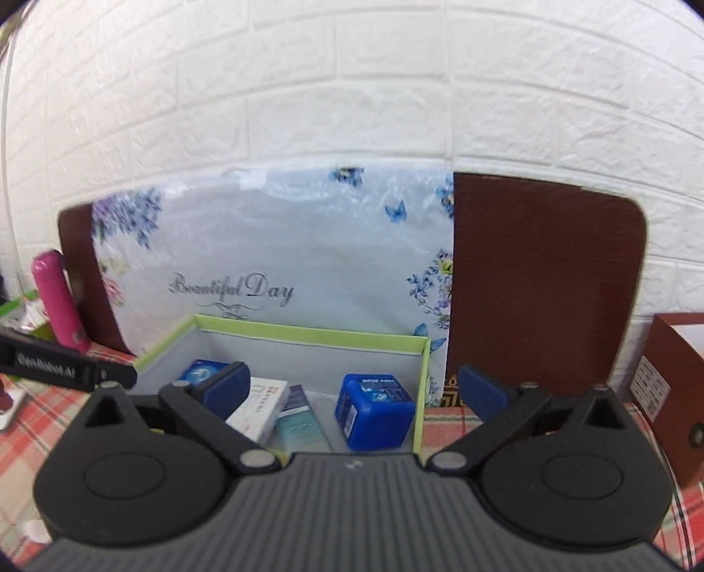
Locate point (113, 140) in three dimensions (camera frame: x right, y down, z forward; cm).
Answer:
(-33.9, -20.4, 33.8)

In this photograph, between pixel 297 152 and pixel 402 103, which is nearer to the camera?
pixel 402 103

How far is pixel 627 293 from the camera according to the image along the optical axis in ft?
0.818

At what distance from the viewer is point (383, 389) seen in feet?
0.930

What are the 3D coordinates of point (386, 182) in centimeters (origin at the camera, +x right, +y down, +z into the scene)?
(2.9, -8.7, 27.2)

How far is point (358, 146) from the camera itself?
0.941ft

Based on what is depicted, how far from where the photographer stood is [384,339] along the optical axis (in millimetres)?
314

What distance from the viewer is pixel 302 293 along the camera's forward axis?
12.84 inches

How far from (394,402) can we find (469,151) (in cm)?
23.3

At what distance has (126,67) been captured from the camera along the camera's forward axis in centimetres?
29.3

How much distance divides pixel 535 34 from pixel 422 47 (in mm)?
115

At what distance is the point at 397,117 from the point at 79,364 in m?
0.310

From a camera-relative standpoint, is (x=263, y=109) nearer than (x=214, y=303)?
Yes

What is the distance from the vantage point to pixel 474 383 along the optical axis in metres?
0.110

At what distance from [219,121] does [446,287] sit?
0.293 metres

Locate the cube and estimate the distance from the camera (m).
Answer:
(373, 412), 0.259 m

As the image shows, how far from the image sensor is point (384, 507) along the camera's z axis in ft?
0.145

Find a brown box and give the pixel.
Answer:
(677, 392)

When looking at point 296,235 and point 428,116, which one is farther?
point 296,235
